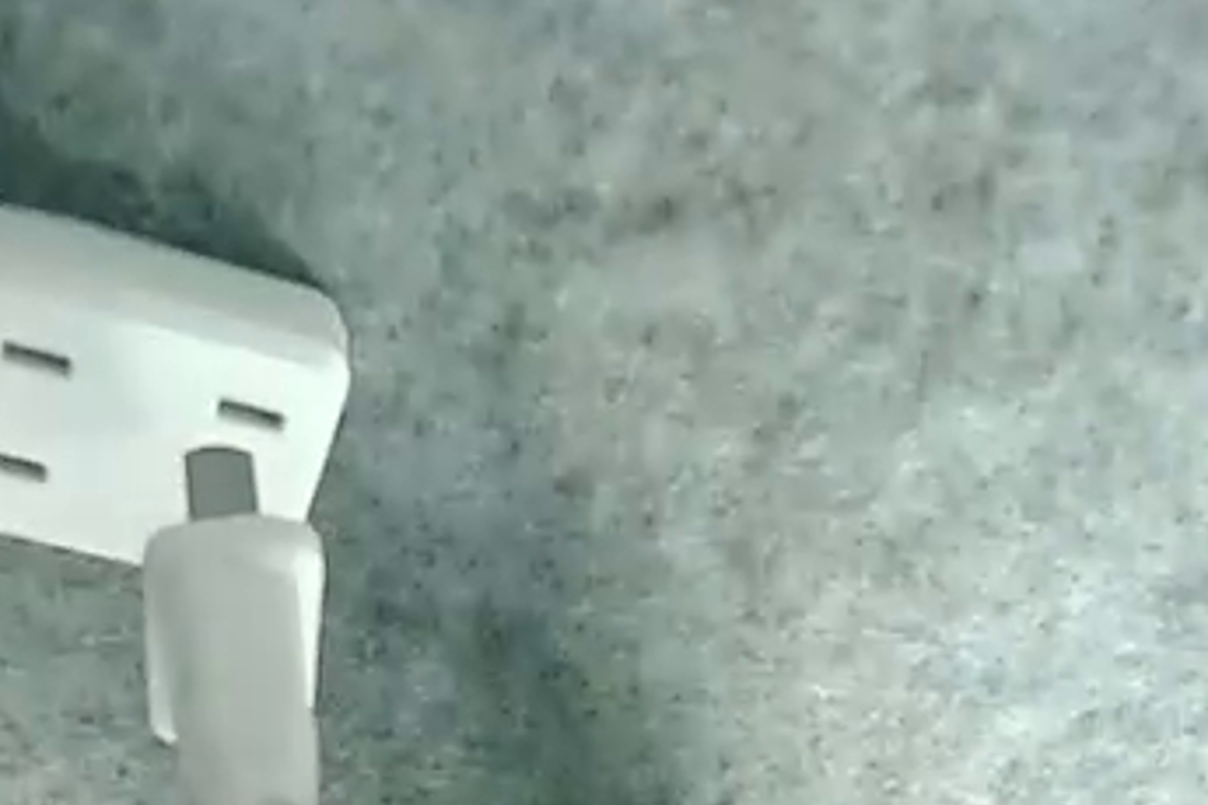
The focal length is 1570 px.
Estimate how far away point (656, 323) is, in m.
0.175
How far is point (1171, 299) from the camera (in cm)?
17.7
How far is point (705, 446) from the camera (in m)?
0.183
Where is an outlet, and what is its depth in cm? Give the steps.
Position in the image: (33, 365)
Edge pixels: (10, 532), (96, 229)
Size in the image = sqrt((96 - 10)**2 + (532 - 229)**2) = 315 px
True size ~ 3.2 cm
Depth = focal length * true size / size in the image = 1570 * 3.2 / 315 = 15.9 cm
